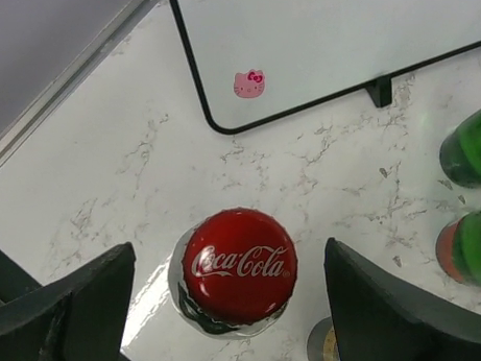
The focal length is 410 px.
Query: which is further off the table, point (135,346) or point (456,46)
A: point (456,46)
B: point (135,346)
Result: A
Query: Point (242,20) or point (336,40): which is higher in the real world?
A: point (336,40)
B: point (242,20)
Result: B
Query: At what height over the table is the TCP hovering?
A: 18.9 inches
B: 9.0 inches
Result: B
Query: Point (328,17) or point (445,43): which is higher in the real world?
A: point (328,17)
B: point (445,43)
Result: A
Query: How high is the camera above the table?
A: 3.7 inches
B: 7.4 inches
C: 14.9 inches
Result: C
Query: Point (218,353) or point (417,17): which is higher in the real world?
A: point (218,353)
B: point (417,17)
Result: B
